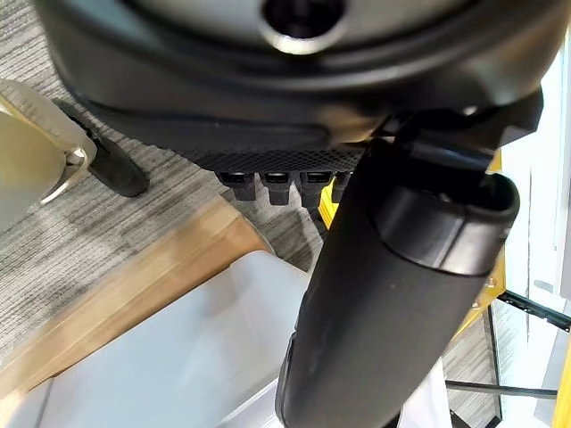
Query: How far into the scene is the point at (359, 149), counting from the camera? Roughly is fine.
Result: About 93 mm
Query: How far into the scene is the point at (351, 288), counting from the camera? Roughly is fine.
Result: About 74 mm
Query: How far into the scene is the point at (30, 261), counting from the camera? Roughly is fine.
Result: About 514 mm
Query: How far into the scene is the point at (244, 196), counting from the camera? Roughly is fine.
Result: About 171 mm
Query: How far into the scene is the point at (240, 141), counting from the camera? Roughly is fine.
Result: About 61 mm
Query: How far into the scene is the point at (60, 218), counting from the camera? Roughly is fine.
Result: About 512 mm
Query: Quick one: depth of the point at (409, 222)? Roughly is fine.
Result: About 60 mm
